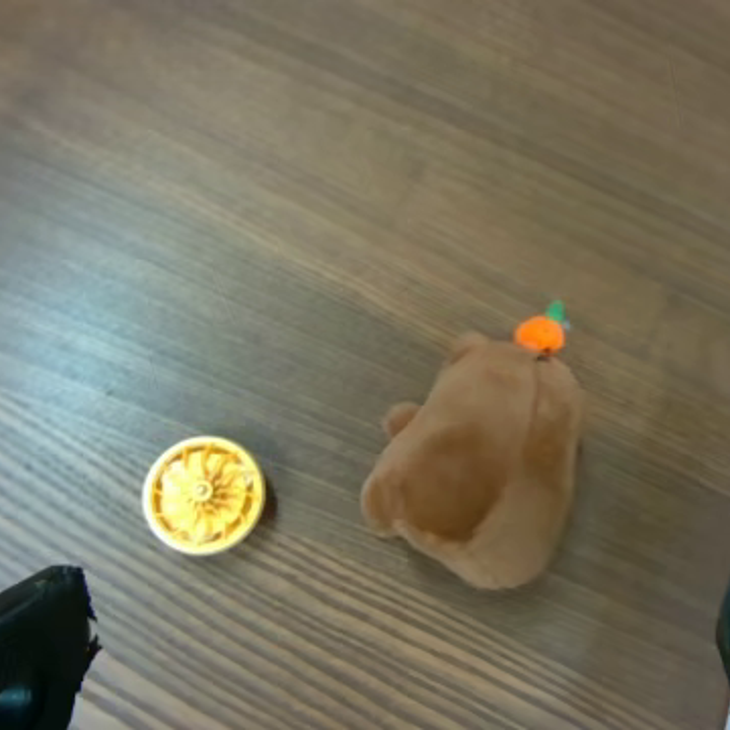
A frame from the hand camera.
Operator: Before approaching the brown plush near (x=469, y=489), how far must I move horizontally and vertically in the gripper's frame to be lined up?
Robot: Go 0.9 inches right and 3.2 inches down.
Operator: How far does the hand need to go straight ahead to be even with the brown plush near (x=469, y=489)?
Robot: Estimated 5.3 inches.
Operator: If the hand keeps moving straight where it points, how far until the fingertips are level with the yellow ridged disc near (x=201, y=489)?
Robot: 6.3 inches ahead.
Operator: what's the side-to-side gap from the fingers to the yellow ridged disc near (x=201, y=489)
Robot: That's 3.5 inches left.
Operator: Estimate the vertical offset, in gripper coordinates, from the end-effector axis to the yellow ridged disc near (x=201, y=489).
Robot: Go 4.0 inches down.
